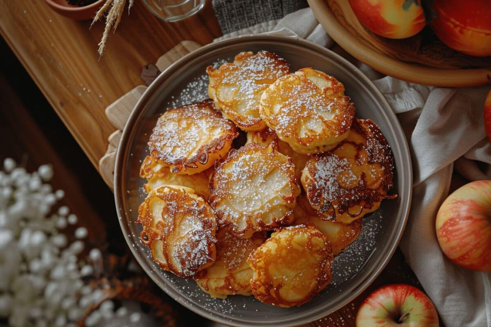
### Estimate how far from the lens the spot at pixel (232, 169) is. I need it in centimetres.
55.9 centimetres, roughly.

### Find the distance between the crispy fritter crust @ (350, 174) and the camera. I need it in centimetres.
About 55.1 centimetres from the camera.

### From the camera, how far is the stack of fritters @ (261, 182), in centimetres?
It's 55.5 centimetres away.

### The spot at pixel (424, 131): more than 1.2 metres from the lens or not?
nope

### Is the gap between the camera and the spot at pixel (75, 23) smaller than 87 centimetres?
yep

